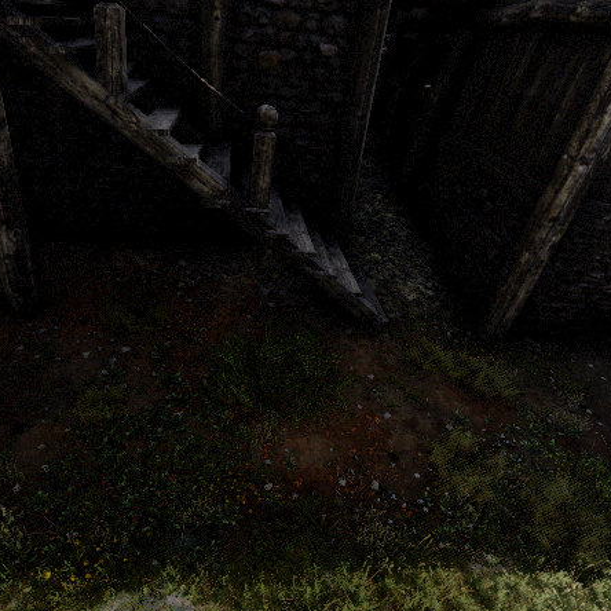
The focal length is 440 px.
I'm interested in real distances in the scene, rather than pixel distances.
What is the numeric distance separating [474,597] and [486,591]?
0.52 ft

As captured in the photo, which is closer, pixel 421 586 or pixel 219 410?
pixel 421 586

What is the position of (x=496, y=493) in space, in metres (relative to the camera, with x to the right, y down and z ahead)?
(2.18, 2.18, 5.11)

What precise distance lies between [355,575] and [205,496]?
1697 mm

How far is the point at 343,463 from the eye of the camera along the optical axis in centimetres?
539

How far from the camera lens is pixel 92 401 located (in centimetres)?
542

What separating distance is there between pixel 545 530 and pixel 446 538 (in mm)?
1077

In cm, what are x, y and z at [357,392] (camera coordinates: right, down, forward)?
(74, 130, 649)

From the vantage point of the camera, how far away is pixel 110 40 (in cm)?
504

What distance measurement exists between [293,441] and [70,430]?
2.69 m

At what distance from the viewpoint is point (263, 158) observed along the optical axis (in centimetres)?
602

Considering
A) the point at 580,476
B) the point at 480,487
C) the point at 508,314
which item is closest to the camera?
the point at 480,487

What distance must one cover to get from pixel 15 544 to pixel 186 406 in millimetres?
2270

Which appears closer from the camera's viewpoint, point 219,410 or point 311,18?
point 219,410

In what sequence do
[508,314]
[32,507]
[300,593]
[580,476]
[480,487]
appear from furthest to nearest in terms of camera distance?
[508,314] → [580,476] → [480,487] → [32,507] → [300,593]

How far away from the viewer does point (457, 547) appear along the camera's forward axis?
469 centimetres

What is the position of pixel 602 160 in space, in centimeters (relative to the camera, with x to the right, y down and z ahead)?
(422, -206, 657)

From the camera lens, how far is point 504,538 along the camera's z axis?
4922 millimetres

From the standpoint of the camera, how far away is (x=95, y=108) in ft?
17.5

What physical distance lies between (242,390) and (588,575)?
170 inches

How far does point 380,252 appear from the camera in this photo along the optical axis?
9636 millimetres

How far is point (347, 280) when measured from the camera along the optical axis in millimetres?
7614

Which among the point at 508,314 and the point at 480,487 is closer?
the point at 480,487
